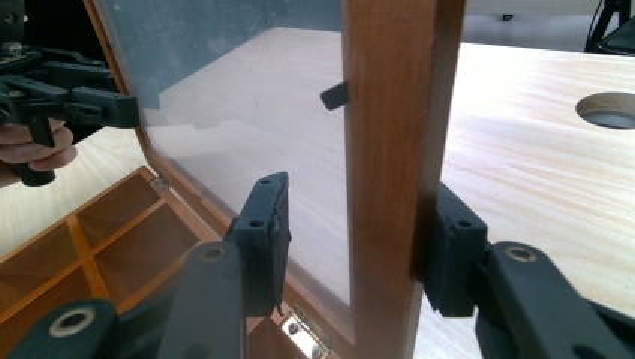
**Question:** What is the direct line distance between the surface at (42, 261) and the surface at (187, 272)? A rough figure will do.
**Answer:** 0.25m

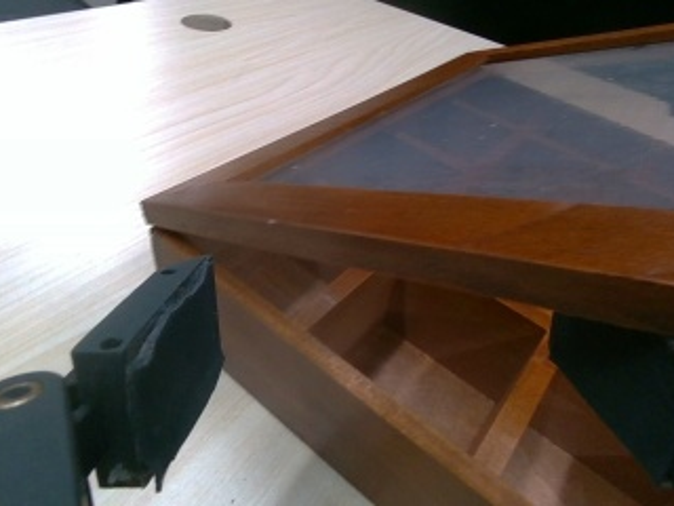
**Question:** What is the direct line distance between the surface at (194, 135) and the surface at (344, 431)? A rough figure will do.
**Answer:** 0.23m

